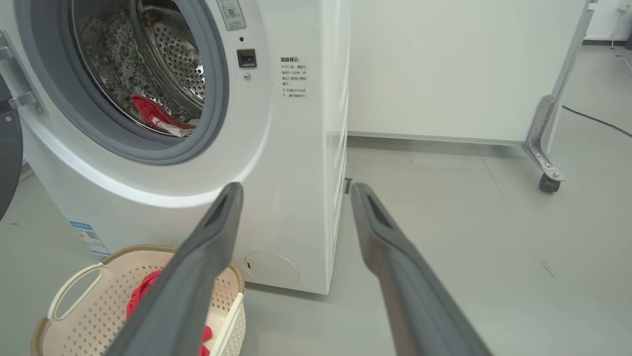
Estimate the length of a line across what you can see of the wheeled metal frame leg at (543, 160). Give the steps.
Actual size ≈ 22.7 cm
Endpoints: (537, 109), (547, 192)
Size in the image = sqrt((547 - 537)^2 + (192 - 109)^2) = 84 px
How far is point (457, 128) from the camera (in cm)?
83.5
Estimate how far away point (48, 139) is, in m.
0.45
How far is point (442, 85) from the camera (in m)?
0.77
